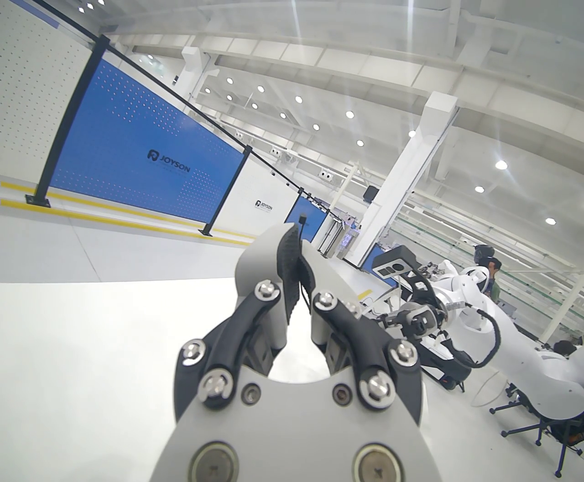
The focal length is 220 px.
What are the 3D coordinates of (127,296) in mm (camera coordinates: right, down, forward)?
(-286, 93, 357)

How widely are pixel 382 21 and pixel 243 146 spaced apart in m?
3.222

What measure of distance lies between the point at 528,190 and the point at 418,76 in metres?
3.223

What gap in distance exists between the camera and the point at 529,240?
439.0cm

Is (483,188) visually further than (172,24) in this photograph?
No

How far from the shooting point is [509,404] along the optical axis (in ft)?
7.312

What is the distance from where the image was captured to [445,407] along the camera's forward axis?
75.49 inches

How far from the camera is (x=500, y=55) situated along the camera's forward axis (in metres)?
2.881

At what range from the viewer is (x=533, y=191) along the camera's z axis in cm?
407.3

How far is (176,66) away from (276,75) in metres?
2.683

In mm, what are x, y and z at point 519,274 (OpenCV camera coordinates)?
(4802, 715, 4393)

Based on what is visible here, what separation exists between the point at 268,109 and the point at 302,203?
379.0 centimetres

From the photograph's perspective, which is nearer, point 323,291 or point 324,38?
point 323,291

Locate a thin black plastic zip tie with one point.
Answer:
(302,220)

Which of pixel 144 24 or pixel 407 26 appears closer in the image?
pixel 407 26

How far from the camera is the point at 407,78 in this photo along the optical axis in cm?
389.4

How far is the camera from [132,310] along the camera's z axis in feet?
1.108

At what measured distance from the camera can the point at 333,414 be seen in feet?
0.174
